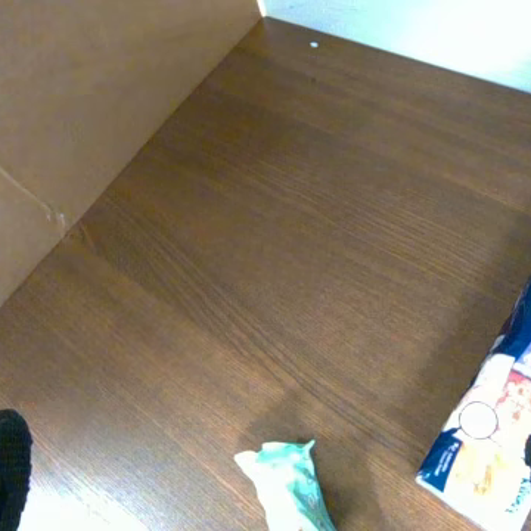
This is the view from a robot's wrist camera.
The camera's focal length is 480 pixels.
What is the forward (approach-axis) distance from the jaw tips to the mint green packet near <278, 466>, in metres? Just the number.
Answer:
0.20
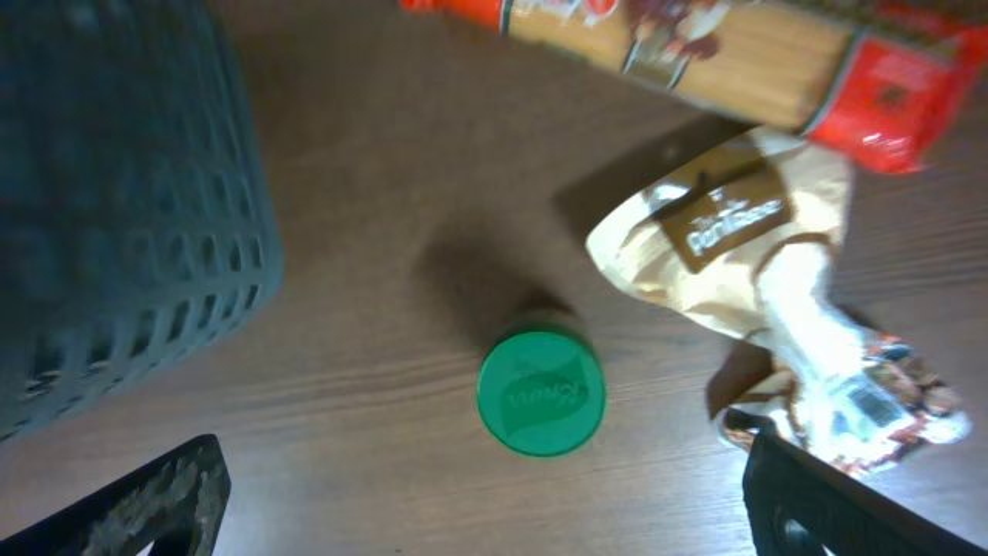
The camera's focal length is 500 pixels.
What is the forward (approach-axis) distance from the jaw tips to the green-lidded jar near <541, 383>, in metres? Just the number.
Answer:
0.13
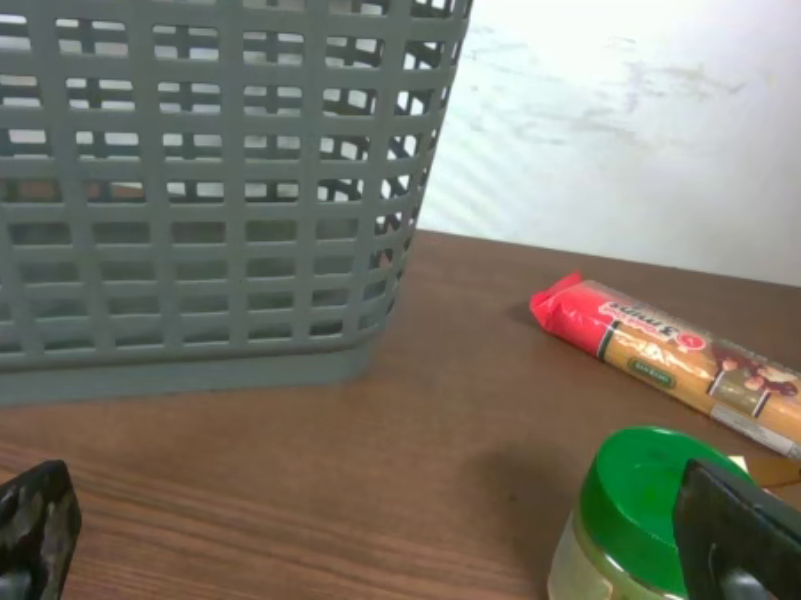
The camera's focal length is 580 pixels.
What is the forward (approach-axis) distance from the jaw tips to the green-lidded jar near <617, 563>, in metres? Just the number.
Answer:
0.08
